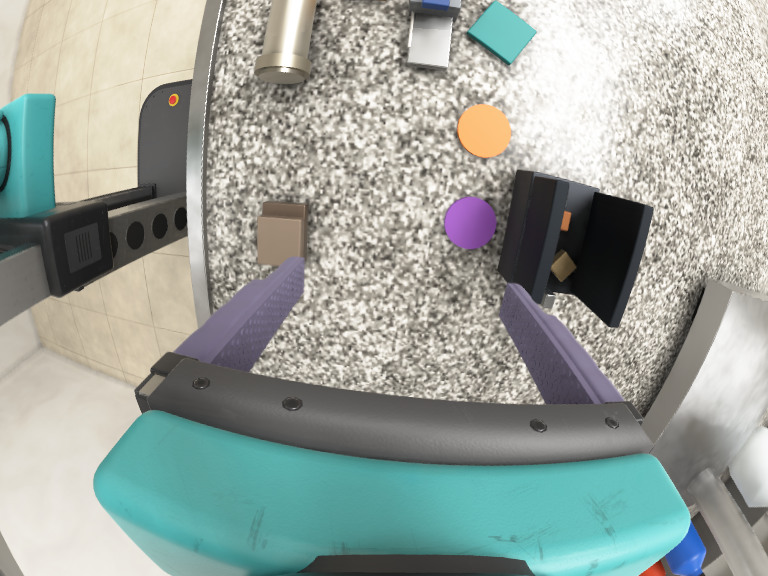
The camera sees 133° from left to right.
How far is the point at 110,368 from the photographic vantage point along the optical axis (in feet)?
5.808

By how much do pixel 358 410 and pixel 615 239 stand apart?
337 mm

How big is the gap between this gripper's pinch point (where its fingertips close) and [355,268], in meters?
0.246

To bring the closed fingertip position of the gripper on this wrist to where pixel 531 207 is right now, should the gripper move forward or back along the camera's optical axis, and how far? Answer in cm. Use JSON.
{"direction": "forward", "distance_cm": 12.7}

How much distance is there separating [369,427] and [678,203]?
0.591 metres

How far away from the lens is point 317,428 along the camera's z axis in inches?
2.53

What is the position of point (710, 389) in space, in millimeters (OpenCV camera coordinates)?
(637, 198, 400)

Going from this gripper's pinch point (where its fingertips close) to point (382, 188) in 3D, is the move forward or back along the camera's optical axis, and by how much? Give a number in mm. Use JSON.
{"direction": "forward", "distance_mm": 197}

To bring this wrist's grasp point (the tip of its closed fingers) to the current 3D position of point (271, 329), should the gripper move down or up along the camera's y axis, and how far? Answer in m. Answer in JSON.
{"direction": "down", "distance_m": 0.020}

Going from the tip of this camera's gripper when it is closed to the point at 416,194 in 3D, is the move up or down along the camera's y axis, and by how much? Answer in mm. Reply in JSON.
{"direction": "up", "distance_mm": 117}

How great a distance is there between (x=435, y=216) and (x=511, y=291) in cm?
24.2

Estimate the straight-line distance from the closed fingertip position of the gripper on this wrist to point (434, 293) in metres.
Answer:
0.252

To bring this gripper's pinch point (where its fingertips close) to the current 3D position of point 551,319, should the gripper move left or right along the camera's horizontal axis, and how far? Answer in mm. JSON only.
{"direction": "right", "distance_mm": 73}

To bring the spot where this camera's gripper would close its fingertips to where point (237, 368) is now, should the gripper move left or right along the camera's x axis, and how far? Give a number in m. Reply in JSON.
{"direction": "left", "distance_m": 0.069}

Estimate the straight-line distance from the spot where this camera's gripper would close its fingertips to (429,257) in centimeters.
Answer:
23.6

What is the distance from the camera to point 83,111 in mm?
1126

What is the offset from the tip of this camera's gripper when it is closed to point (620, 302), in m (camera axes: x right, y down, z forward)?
(0.224, 0.015, 0.067)

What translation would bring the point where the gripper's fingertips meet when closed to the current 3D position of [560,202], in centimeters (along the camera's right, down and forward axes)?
(15.8, -8.2, 7.5)

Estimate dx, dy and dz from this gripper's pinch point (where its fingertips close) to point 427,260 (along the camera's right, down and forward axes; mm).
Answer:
(45, -36, 229)

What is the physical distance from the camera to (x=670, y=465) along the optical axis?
0.483 m
